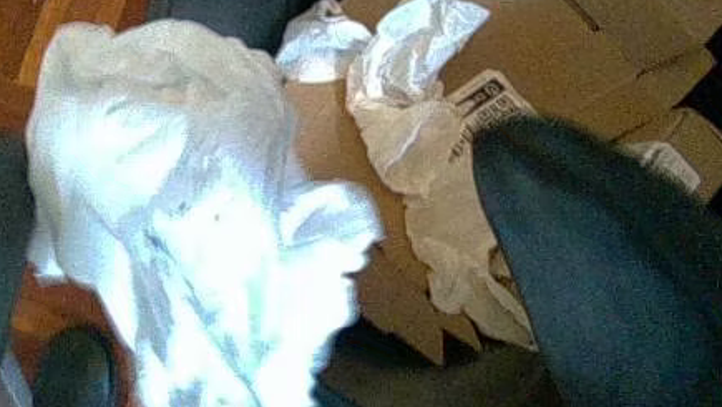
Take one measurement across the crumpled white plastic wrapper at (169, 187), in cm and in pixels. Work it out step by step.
Real span: about 6.8 cm
Endpoints: (52, 38), (317, 375)
Apparent span = sqrt((317 - 52)^2 + (375 - 38)^2) = 429 px
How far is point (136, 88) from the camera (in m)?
0.094
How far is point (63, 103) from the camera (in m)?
0.095
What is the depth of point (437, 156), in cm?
34.4
